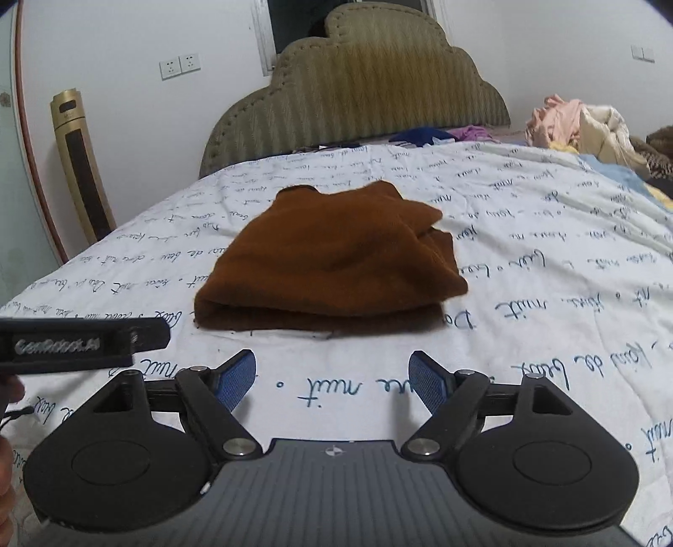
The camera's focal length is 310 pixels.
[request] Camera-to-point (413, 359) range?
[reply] 5.0 in
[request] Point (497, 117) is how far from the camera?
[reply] 72.4 in
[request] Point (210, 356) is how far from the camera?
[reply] 7.8 in
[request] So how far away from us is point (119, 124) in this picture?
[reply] 36.4 in
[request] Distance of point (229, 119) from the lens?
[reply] 44.1 in
